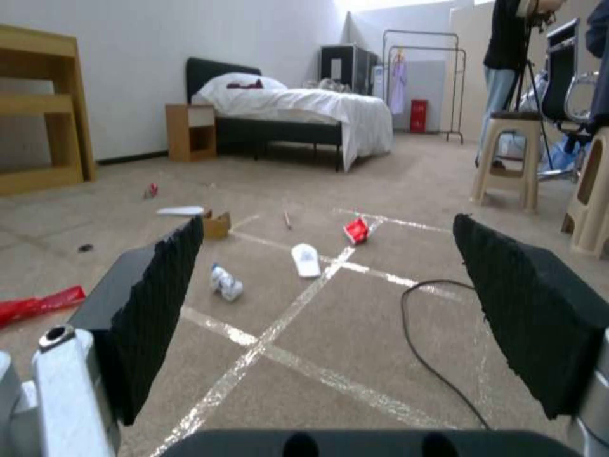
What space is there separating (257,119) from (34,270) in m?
2.358

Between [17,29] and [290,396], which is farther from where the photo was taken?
[17,29]

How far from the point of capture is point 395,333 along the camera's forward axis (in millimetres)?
883

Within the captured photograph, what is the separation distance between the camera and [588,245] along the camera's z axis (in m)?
1.412

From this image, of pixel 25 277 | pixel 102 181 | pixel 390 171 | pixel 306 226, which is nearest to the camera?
pixel 25 277

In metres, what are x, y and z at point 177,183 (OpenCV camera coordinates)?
(-0.983, -0.256, 2.353)

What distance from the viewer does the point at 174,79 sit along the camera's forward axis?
3477mm

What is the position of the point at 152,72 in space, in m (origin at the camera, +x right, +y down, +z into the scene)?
(-1.612, -1.230, 3.227)

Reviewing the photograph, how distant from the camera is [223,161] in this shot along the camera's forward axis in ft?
10.712

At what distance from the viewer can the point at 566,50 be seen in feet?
7.260

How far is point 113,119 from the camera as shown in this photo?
2928mm

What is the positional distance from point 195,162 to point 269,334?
259.7 centimetres

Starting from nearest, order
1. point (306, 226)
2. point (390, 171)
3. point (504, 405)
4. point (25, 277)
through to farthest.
point (504, 405)
point (25, 277)
point (306, 226)
point (390, 171)

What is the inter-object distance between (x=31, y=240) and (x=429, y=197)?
2.263 m

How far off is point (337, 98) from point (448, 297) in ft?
6.749

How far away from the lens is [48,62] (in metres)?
2.259

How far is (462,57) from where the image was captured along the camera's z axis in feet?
17.922

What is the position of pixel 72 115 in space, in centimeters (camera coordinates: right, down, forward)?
(-171.5, -61.8, 224.8)

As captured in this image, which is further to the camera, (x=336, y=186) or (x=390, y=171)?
(x=390, y=171)

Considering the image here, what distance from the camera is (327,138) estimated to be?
292.3 centimetres

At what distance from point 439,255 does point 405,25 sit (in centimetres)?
626.9

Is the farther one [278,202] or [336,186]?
[336,186]

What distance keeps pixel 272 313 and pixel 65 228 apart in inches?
48.68
